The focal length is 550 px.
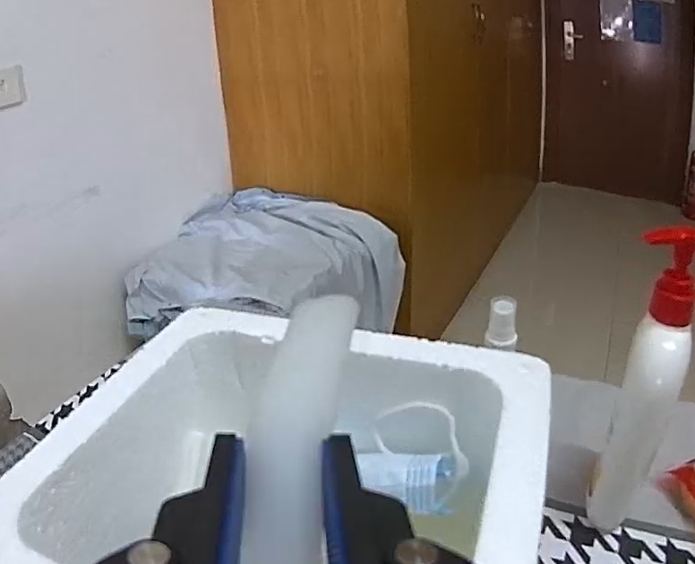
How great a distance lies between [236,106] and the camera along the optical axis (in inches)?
61.11

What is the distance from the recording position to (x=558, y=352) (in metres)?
1.842

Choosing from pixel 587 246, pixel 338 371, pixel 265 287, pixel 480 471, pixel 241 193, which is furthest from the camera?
pixel 587 246

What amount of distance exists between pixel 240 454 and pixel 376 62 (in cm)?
134.1

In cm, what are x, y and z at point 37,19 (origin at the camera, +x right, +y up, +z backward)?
(-65.3, 58.7, -95.6)

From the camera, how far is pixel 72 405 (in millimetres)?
452

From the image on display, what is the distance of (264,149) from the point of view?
1578 mm

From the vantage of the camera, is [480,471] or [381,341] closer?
[480,471]

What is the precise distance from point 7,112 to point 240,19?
2.400 feet

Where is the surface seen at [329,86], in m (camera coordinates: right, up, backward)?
(-0.040, 0.520, -1.396)

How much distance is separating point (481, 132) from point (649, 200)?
6.736ft

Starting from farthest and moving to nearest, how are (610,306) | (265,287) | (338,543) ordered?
1. (610,306)
2. (265,287)
3. (338,543)

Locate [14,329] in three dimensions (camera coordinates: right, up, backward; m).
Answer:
(-0.740, -0.100, -1.063)

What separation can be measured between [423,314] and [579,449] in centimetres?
131.5

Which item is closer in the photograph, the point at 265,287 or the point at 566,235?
the point at 265,287

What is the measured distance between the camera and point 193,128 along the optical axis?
1.474 metres

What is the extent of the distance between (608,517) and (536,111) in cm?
336.0

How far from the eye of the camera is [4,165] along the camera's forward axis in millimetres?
972

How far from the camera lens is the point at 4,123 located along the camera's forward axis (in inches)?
37.49

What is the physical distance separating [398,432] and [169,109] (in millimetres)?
1346

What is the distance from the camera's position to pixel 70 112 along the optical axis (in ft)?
3.596

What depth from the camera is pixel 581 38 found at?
3118 millimetres
